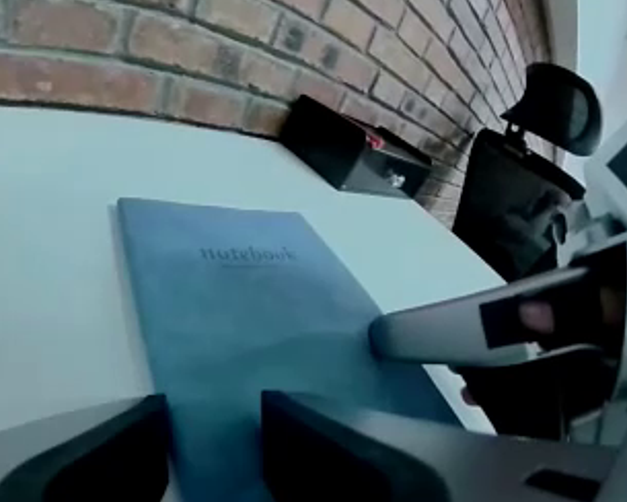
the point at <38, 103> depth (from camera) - 8.1 in
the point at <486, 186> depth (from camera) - 37.5 in
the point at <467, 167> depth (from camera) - 40.8 in
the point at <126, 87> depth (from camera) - 10.4 in
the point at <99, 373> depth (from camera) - 3.7 in
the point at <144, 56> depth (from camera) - 10.1 in
